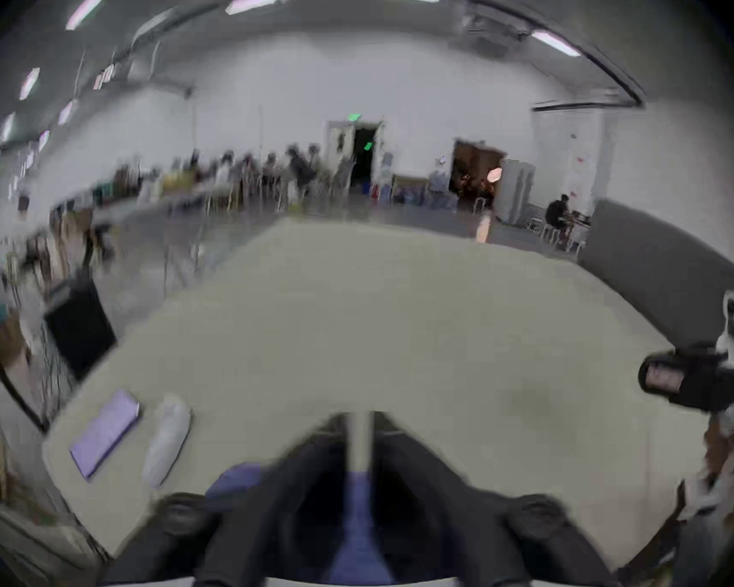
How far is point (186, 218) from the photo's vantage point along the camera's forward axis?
431.1cm

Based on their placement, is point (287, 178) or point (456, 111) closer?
point (287, 178)

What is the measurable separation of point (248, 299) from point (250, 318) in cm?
9.1

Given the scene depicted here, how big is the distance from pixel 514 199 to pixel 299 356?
702.1 cm

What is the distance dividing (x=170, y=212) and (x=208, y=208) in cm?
152.1

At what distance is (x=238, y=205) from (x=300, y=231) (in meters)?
4.455

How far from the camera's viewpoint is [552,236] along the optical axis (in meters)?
4.688

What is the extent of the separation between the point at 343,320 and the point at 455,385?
0.903 feet

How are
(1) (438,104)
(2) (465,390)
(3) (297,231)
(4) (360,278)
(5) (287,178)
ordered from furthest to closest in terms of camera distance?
1. (1) (438,104)
2. (5) (287,178)
3. (3) (297,231)
4. (4) (360,278)
5. (2) (465,390)

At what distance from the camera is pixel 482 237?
391.9cm

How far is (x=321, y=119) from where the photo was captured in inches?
215.64

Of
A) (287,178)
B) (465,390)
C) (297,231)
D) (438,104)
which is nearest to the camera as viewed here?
(465,390)

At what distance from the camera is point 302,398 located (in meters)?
0.345

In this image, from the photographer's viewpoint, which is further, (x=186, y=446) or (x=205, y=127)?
(x=205, y=127)

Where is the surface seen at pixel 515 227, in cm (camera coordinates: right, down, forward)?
(389.0, -178.0, 556.1)

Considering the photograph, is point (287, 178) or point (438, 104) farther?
point (438, 104)

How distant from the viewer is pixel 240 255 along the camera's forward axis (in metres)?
0.871

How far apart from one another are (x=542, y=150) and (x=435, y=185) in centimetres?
390.9

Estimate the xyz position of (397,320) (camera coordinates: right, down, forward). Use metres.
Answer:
(0.069, 0.061, 0.554)

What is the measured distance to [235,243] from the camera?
2722 mm

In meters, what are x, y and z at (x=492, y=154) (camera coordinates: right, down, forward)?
(3.731, -4.139, 5.915)

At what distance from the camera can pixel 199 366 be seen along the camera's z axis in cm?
37.1

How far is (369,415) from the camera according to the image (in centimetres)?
32.7
